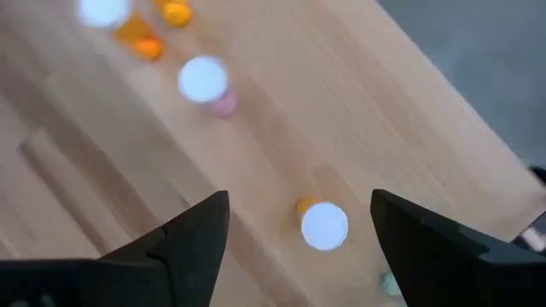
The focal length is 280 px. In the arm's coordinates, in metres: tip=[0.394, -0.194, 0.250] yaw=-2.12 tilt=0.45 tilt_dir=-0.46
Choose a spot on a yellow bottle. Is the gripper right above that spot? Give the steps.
Yellow bottle: at (105, 14)
Spot straight below the gripper: (298, 189)
Error right in the image: about -0.114 m
Error up in the image: about 0.105 m
Image right, in the arm's axes = (cos(yaw), sin(yaw)) = (cos(-2.12), sin(-2.12)) = (-0.522, -0.853)
Image up, in the arm's axes = (-sin(yaw), cos(yaw)) = (0.853, -0.522)
Move = error right * image right + error up * image up = -0.114 * (-0.522, -0.853) + 0.105 * (0.853, -0.522) = (0.149, 0.042) m
Target = tip + move = (0.394, -0.194) + (0.149, 0.042) = (0.543, -0.152) m
Length of the move = sqrt(0.149^2 + 0.042^2) = 0.155 m
Lined up (within 0.02 m)? 0.155 >= 0.02, so no
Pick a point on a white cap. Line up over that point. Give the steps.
White cap: at (325, 224)
Spot straight below the gripper: (298, 189)
Error right in the image: about 0.014 m
Error up in the image: about -0.016 m
Image right, in the arm's axes = (cos(yaw), sin(yaw)) = (cos(-2.12), sin(-2.12)) = (-0.522, -0.853)
Image up, in the arm's axes = (-sin(yaw), cos(yaw)) = (0.853, -0.522)
Move = error right * image right + error up * image up = 0.014 * (-0.522, -0.853) + (-0.016) * (0.853, -0.522) = (-0.021, -0.004) m
Target = tip + move = (0.394, -0.194) + (-0.021, -0.004) = (0.373, -0.198) m
Length of the move = sqrt((-0.021)^2 + (-0.004)^2) = 0.021 m
Lined up before the move (within 0.02 m)? 0.021 >= 0.02, so no
